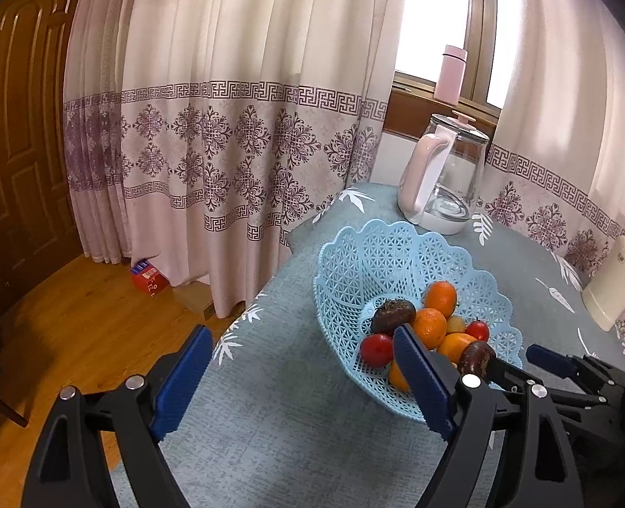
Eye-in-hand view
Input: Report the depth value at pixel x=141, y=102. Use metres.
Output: 0.72 m
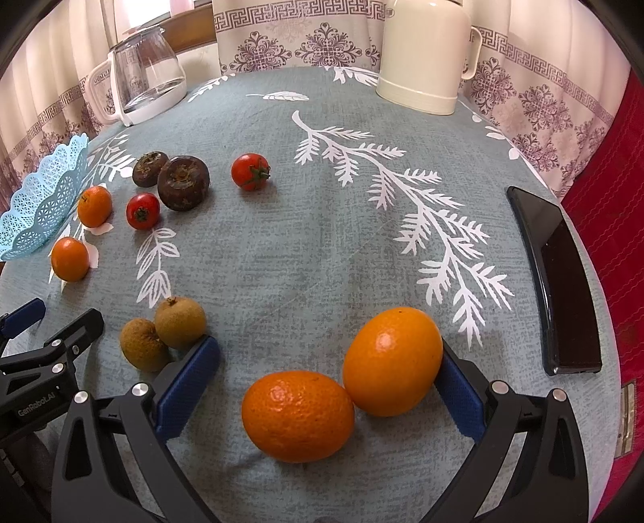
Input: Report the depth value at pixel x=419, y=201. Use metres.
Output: 0.16 m
